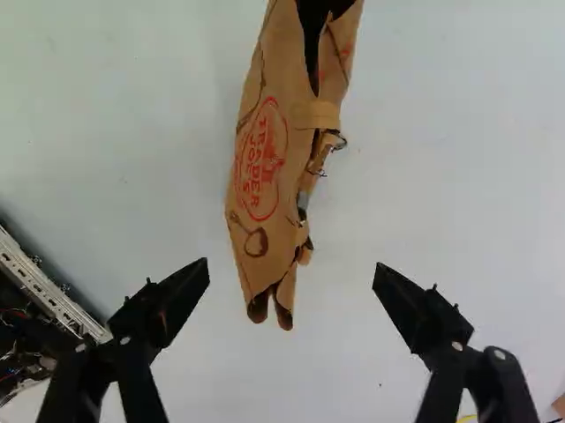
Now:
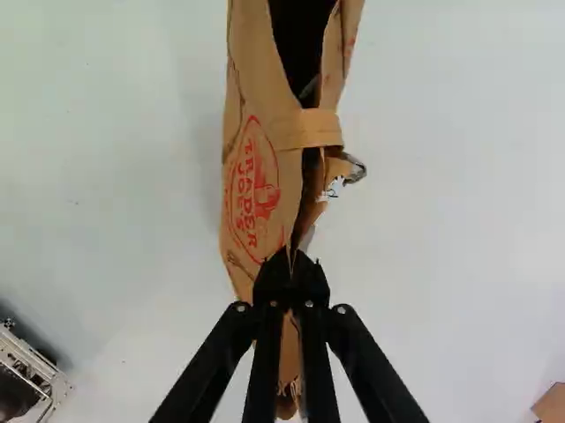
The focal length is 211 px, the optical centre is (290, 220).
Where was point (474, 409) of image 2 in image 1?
hidden
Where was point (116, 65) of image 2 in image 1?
[161, 60]
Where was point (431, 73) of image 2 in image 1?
[451, 57]
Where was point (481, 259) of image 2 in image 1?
[501, 245]
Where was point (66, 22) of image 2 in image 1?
[117, 21]
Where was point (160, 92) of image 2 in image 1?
[197, 84]
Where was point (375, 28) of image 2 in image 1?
[396, 16]
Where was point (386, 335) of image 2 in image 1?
hidden
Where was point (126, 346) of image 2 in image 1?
hidden
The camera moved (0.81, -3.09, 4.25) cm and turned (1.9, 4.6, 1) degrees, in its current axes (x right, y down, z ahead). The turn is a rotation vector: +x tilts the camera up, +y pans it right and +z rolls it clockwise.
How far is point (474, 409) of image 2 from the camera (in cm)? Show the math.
Match in image 1: hidden, so can't triangulate
Depth by eye ≈ 89.9 cm
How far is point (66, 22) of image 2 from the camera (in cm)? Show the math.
Match in image 1: (117, 21)
Lens distortion: too large to triangulate
Depth by eye ≈ 33.5 cm
